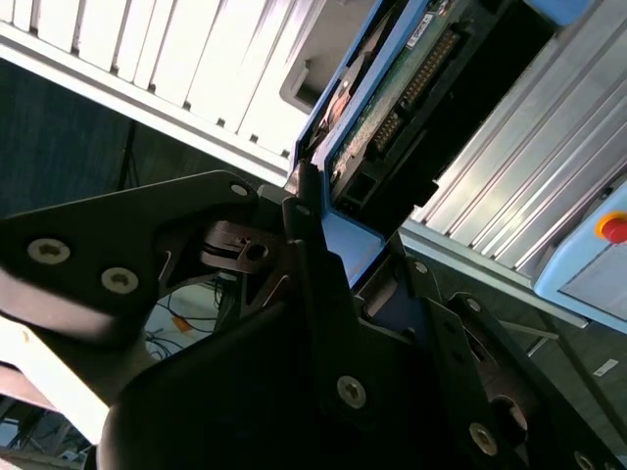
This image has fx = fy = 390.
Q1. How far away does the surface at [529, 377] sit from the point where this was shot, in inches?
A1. 4.0 in.

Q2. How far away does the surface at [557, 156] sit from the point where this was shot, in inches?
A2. 17.7 in.

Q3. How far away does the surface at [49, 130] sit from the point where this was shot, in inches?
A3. 50.0 in.

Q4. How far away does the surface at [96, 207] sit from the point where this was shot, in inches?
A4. 3.3 in.

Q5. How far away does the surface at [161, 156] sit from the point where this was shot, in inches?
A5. 51.1 in.

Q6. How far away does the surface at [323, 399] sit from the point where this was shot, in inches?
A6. 2.5 in.

